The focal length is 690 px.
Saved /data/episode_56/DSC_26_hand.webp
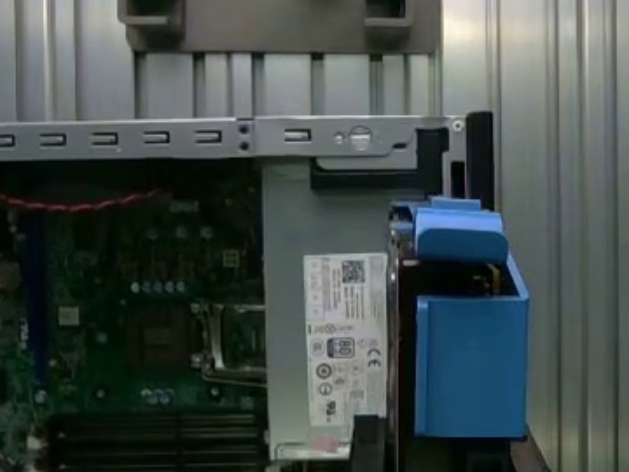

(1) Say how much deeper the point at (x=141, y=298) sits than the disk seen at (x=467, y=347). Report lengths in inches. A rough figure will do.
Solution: 14
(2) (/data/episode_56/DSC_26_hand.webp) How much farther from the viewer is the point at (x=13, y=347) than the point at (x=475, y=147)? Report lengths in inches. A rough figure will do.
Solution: 8
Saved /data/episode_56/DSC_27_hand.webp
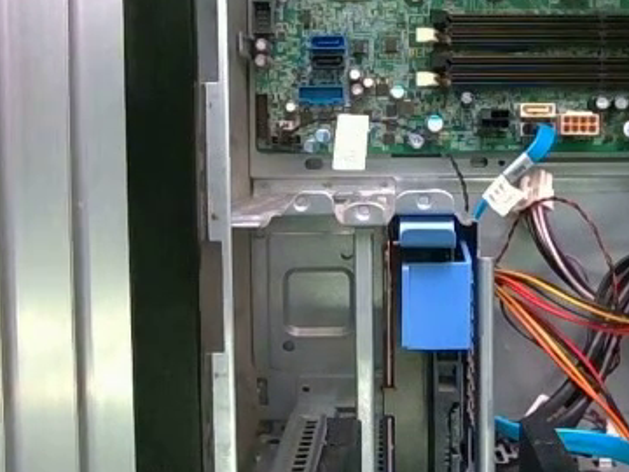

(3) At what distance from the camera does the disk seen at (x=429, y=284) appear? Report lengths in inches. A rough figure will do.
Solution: 8
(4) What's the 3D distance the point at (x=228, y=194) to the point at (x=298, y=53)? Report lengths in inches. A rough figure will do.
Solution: 6
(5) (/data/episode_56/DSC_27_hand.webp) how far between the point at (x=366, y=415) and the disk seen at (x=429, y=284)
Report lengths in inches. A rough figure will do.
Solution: 2
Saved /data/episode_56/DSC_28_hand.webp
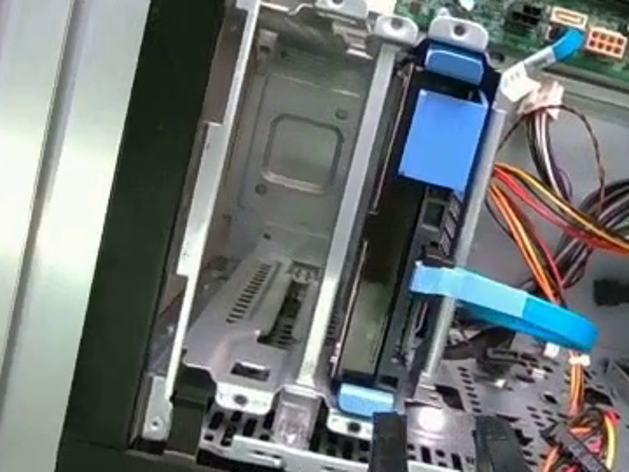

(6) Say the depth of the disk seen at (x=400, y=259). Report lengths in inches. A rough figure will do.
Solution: 8
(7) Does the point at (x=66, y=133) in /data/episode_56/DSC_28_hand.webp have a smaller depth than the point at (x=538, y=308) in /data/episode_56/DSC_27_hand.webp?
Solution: no
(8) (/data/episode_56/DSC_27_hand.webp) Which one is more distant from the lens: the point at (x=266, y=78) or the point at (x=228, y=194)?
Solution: point at (x=266, y=78)
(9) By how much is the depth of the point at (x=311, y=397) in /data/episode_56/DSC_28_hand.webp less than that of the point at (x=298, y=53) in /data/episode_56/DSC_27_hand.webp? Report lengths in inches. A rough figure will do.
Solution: 5
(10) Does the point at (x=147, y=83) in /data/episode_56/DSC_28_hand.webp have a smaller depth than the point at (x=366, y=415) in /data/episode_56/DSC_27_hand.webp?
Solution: yes
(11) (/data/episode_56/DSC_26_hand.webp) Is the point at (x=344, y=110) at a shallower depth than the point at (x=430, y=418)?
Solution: no
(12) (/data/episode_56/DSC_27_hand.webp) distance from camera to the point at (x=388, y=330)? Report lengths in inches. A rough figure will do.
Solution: 8
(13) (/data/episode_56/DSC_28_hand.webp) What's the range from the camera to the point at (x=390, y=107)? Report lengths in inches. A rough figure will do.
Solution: 8
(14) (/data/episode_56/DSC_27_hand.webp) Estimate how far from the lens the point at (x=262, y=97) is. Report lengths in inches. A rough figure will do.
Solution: 13
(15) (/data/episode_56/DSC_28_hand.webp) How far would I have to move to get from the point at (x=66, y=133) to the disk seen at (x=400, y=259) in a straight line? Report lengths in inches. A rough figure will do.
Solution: 9
